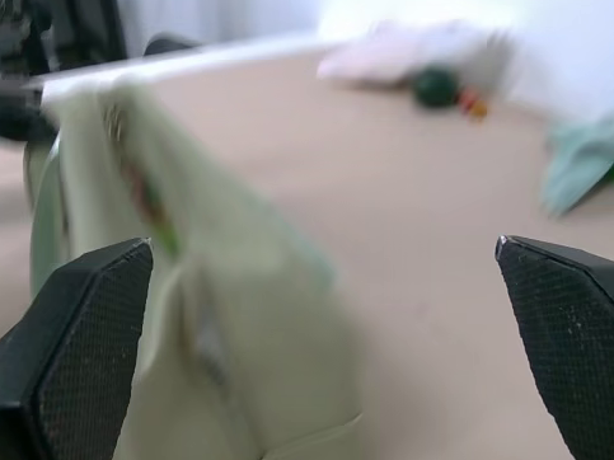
Need depth of pixel (x=576, y=197) from the camera. Use millimeters.
=> 451
What's the depth of pixel (x=390, y=327) in this frame, in millimeters?
=> 331
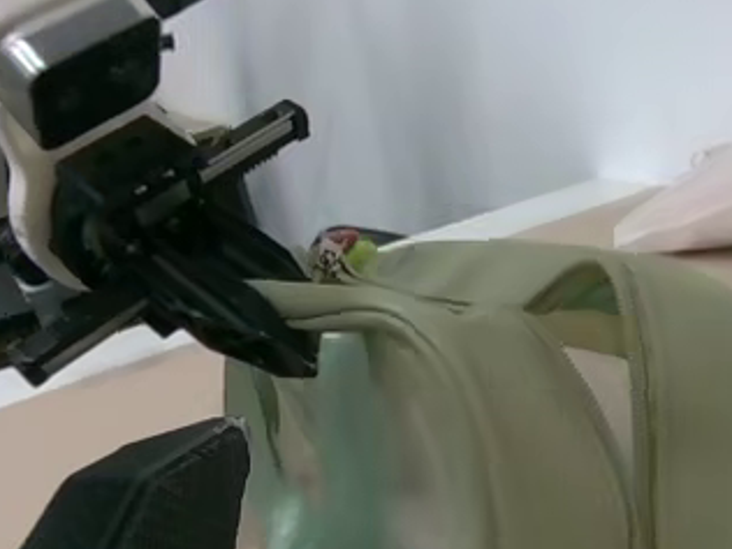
Need depth of pixel (x=390, y=434) from the camera. Use millimeters.
=> 249
What's the depth of pixel (x=538, y=455) in this frame, in millimeters?
=> 216
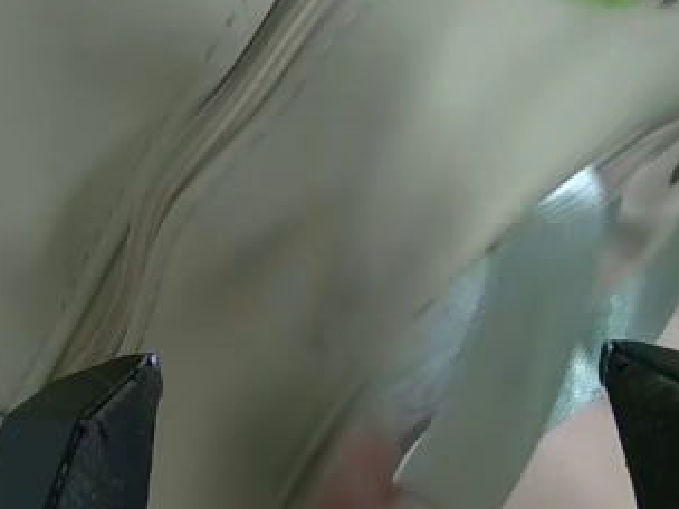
Need depth of pixel (x=651, y=407) from the camera. Use millimeters.
=> 93
What's the depth of pixel (x=284, y=193) in this frame, in millimeters?
=> 114
